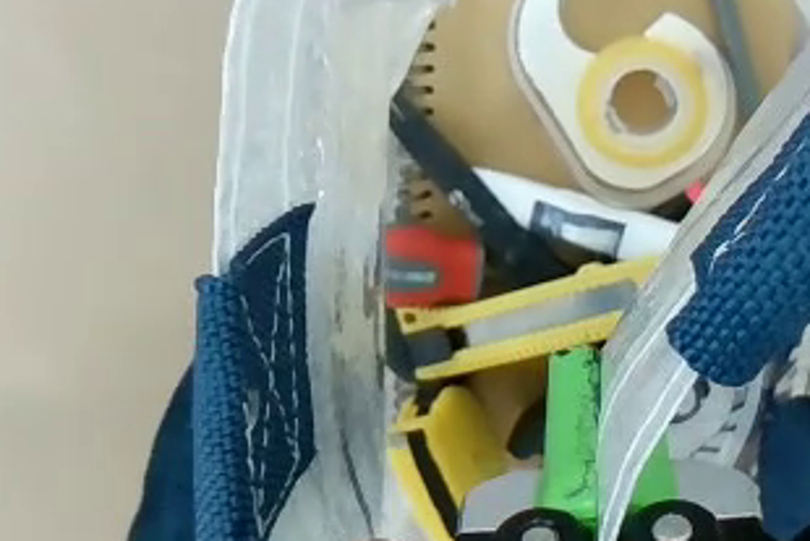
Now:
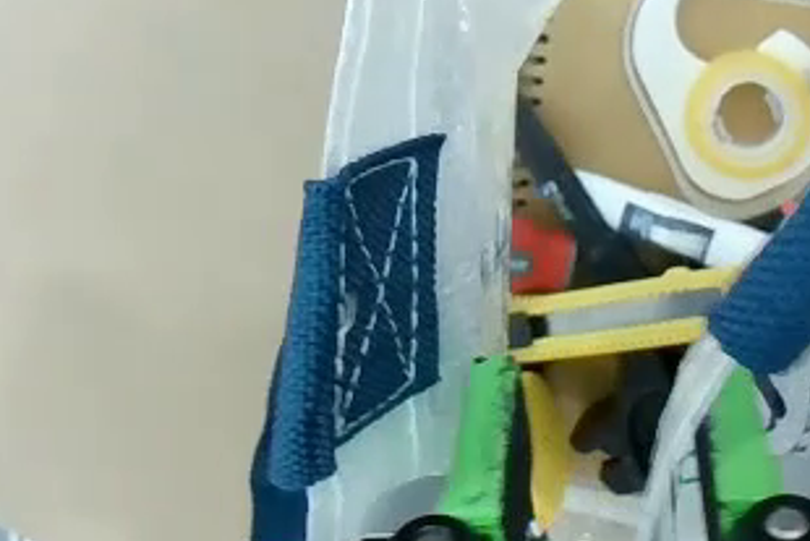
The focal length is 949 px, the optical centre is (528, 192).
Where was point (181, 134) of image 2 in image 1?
[89, 237]
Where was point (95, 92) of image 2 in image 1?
[1, 213]
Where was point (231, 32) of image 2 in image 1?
[115, 127]
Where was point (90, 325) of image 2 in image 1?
[45, 442]
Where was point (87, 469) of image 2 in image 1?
out of view
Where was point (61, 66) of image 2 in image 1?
out of view
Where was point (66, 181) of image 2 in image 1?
out of view
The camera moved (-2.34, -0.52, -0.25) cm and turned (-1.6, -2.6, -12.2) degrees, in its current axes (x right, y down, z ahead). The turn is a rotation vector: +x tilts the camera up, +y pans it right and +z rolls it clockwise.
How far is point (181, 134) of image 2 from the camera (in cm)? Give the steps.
Match in image 1: (89, 237)
Lens distortion: too large to triangulate
Estimated depth ≈ 42.6 cm
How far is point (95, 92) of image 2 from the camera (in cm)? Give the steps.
Match in image 1: (1, 213)
Lens distortion: too large to triangulate
Estimated depth ≈ 43.5 cm
